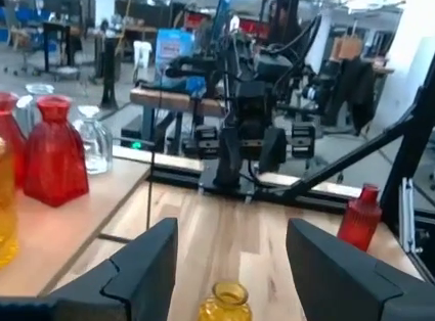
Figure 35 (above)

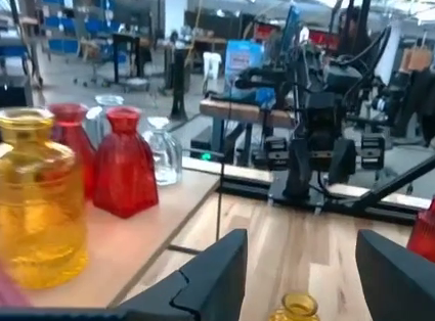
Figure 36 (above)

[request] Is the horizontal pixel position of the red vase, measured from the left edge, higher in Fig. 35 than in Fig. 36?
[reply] no
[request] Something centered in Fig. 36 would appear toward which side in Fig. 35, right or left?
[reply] left
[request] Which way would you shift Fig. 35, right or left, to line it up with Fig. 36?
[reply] right
